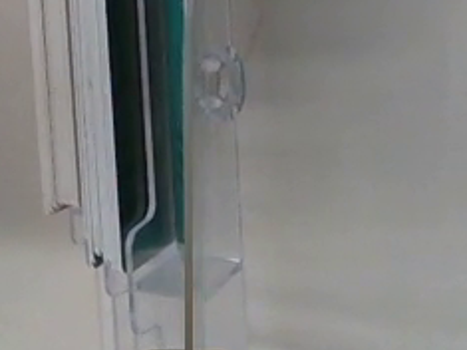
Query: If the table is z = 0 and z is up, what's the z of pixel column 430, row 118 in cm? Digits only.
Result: 0.0
